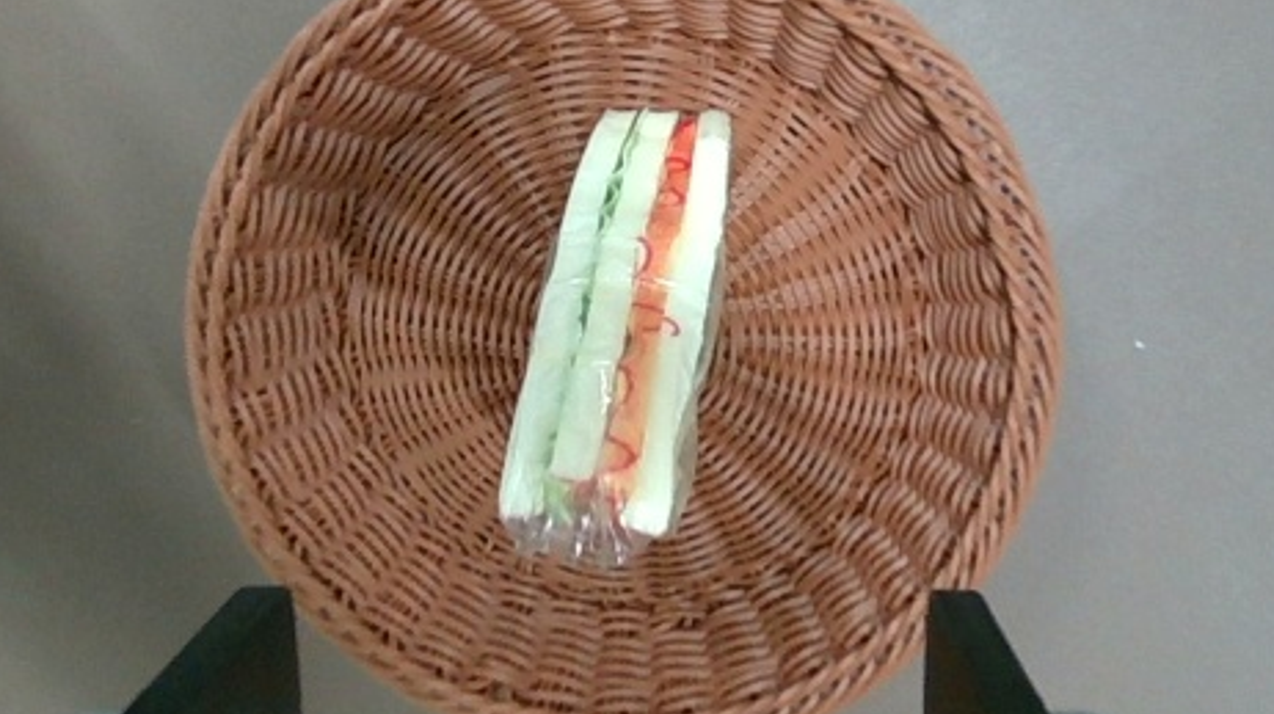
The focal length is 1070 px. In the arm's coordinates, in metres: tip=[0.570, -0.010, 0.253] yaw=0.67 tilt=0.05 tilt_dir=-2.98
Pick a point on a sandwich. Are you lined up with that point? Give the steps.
Sandwich: pixel (621, 337)
Spot straight below the gripper: (676, 374)
Gap right in the picture ≈ -0.016 m
Gap up in the picture ≈ 0.009 m
Picture right, in the arm's axes = (cos(yaw), sin(yaw)) = (cos(0.67), sin(0.67)) = (0.784, 0.621)
Picture up, in the arm's axes = (-sin(yaw), cos(yaw)) = (-0.621, 0.784)
Move = gap right × picture right + gap up × picture up = -0.016 × (0.784, 0.621) + 0.009 × (-0.621, 0.784) = (-0.018, -0.003) m
Target = tip + move = (0.570, -0.010) + (-0.018, -0.003) = (0.552, -0.013) m
Distance to move = √((-0.018)² + (-0.003)²) = 0.018 m
Lined up (within 0.02 m)? 0.018 < 0.02, so yes
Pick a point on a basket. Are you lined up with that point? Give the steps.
Basket: pixel (900, 414)
Spot straight below the gripper: (676, 374)
Gap right in the picture ≈ 0.078 m
Gap up in the picture ≈ -0.039 m
Picture right, in the arm's axes = (cos(yaw), sin(yaw)) = (cos(0.67), sin(0.67)) = (0.784, 0.621)
Picture up, in the arm's axes = (-sin(yaw), cos(yaw)) = (-0.621, 0.784)
Move = gap right × picture right + gap up × picture up = 0.078 × (0.784, 0.621) + (-0.039) × (-0.621, 0.784) = (0.085, 0.018) m
Target = tip + move = (0.570, -0.010) + (0.085, 0.018) = (0.655, 0.008) m
Distance to move = √(0.085² + 0.018²) = 0.087 m
Lined up (within 0.02 m)? 0.087 ≥ 0.02, so no
